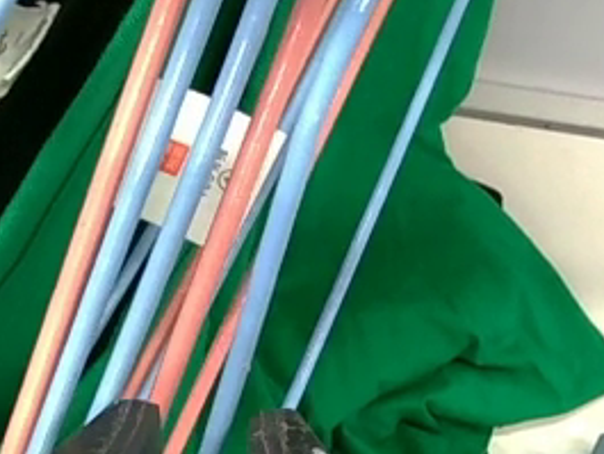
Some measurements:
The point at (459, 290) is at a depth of 49.4 centimetres.
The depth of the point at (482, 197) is 54.0 centimetres.
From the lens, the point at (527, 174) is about 57.7 centimetres away.
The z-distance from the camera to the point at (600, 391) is 51.1 centimetres.
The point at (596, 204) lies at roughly 57.1 centimetres from the camera.
